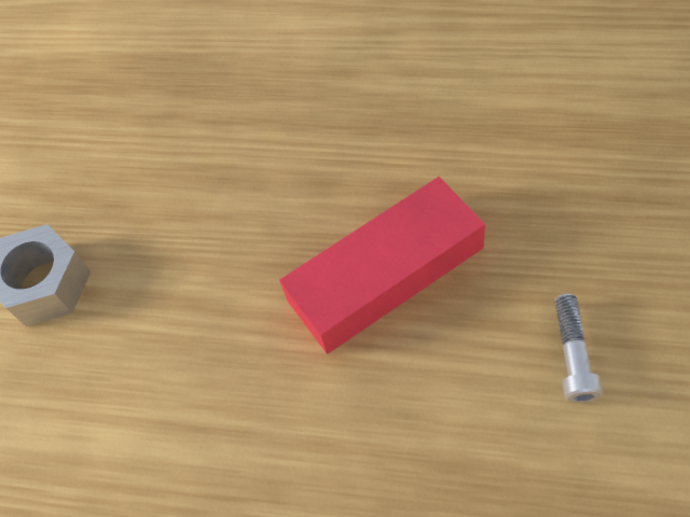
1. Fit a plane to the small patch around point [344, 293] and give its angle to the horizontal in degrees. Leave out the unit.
0
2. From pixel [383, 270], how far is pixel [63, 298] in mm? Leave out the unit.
122
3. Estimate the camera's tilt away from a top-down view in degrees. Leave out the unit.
30
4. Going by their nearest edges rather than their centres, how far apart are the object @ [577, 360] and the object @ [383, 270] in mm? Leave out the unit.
35
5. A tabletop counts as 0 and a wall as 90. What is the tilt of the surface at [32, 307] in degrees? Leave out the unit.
90
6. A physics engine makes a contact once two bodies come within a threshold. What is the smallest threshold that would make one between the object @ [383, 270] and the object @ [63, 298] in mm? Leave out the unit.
81
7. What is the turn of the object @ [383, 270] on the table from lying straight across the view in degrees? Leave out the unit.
34
